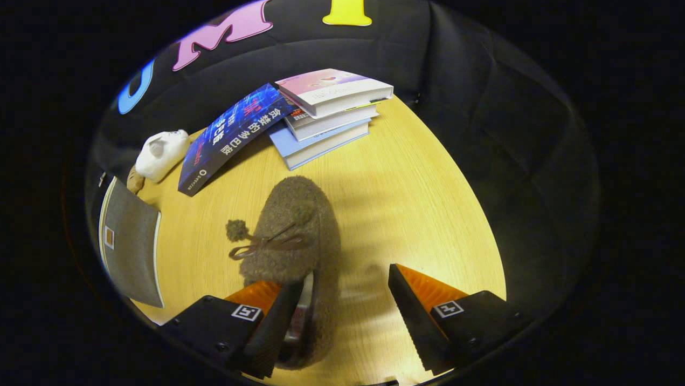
closest between the pale wooden tabletop seen at <407, 176> and the spot at pixel <474, 275> - the spot at pixel <474, 275>
viewer distance to the spot at pixel <274, 157> - 12.3 inches
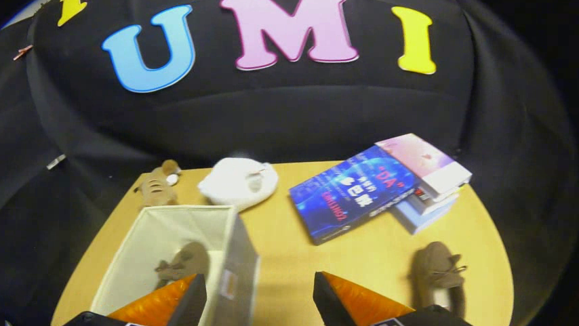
closest between the open storage box seen at <233, 276> and the spot at pixel <189, 146> - the open storage box seen at <233, 276>
viewer distance to the spot at pixel <297, 165> - 29.1 inches
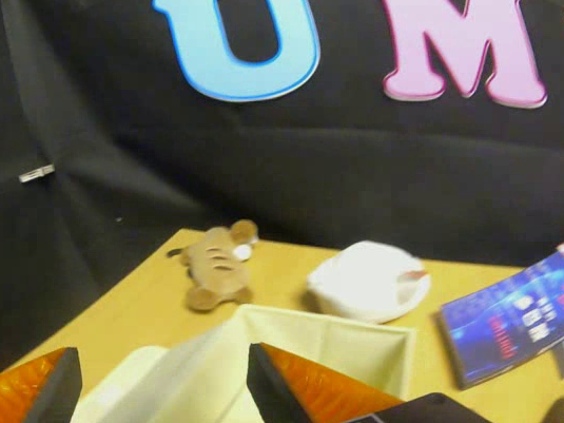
closest between the spot at pixel <239, 32> and the cream fabric storage box seen at <324, 337> - the cream fabric storage box seen at <324, 337>
viewer distance to the wooden table seen at <134, 310> - 23.5 inches
